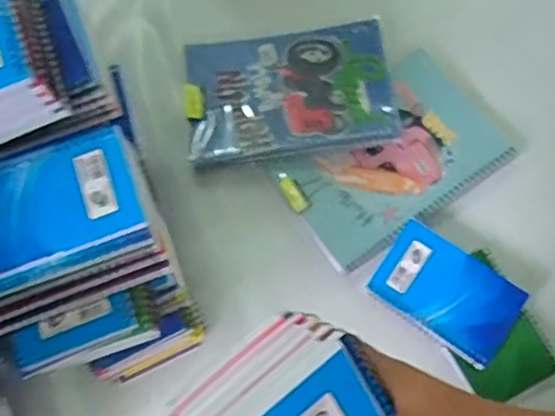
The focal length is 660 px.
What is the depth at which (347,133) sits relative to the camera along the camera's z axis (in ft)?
2.148

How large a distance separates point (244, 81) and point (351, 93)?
0.115m

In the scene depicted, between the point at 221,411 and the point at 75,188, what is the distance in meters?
0.214

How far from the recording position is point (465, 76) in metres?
0.679

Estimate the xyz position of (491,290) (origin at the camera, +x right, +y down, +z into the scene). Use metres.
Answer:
(0.198, 0.077, 0.600)

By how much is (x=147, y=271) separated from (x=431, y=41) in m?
0.394

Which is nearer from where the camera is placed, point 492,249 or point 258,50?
point 492,249

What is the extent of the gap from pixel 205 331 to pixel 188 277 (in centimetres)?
5.6

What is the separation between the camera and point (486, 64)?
68.1 centimetres

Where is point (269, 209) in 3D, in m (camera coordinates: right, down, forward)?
(-0.008, 0.001, 0.654)

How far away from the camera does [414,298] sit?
0.615 m

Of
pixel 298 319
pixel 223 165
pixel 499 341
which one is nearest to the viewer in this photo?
pixel 298 319

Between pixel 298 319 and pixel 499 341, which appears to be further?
pixel 499 341

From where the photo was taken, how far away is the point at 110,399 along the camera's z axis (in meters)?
0.625

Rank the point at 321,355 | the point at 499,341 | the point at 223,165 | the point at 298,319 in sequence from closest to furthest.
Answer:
the point at 321,355
the point at 298,319
the point at 499,341
the point at 223,165

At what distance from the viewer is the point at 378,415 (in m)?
0.319

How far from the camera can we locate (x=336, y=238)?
640mm

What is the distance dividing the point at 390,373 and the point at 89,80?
29.4cm

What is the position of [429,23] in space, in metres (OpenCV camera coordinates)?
(0.162, -0.197, 0.691)

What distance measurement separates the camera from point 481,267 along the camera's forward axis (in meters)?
0.604

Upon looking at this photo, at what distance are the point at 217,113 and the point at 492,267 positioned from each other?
316mm

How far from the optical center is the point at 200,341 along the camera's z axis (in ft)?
2.067

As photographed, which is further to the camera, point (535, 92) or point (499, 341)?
point (535, 92)
